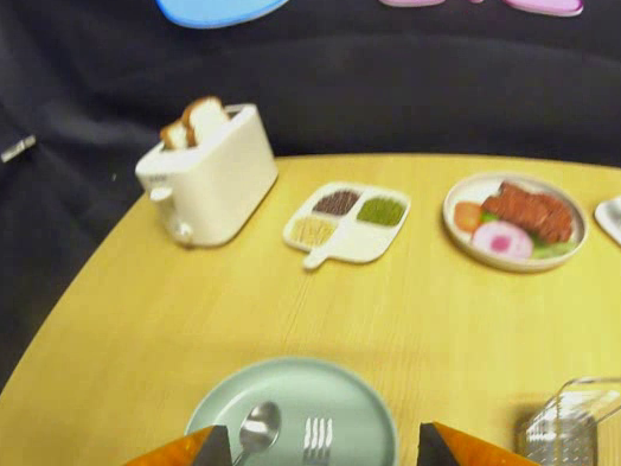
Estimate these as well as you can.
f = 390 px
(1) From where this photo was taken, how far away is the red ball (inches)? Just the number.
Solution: Can't see any red ball.
